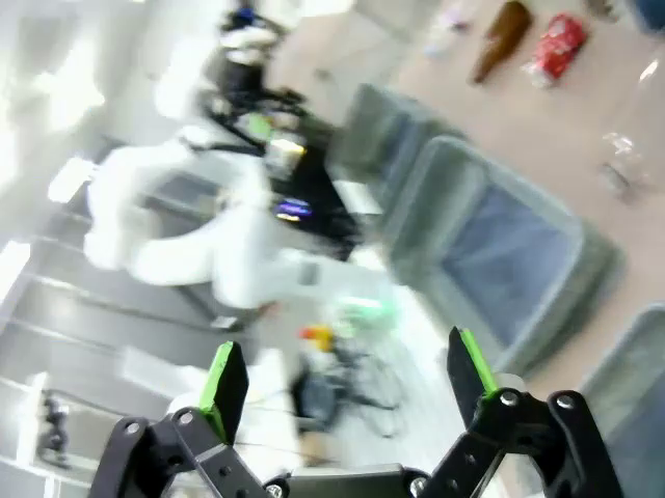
As for point column 120, row 47 and the red can @ column 554, row 47, the farther away is point column 120, row 47.
For point column 398, row 339 versus point column 26, row 327, closer to the camera is point column 398, row 339.
The segment joining point column 26, row 327 and the red can @ column 554, row 47 has a length of 149 inches.
Point column 76, row 155 sits 144 inches from the camera.
Point column 368, row 138 appears at a camera distance of 33 inches.
The estimated depth of point column 363, row 210 from the camera is 29 inches.
